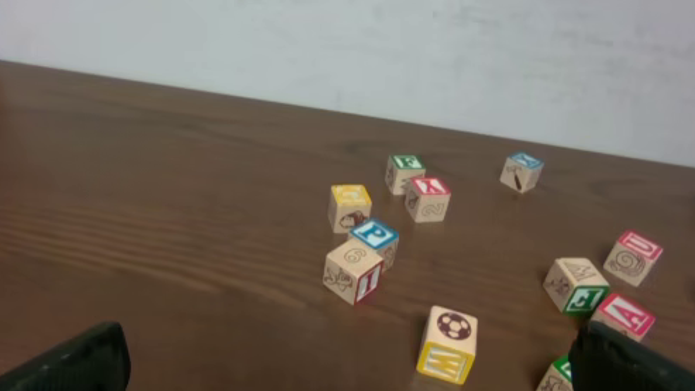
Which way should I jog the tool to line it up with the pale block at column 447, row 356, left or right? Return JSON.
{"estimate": "right"}
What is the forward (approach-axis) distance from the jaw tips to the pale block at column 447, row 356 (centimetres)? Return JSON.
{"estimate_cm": 12.9}
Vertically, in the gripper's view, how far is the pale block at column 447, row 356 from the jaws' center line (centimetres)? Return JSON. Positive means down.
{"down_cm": 13.7}
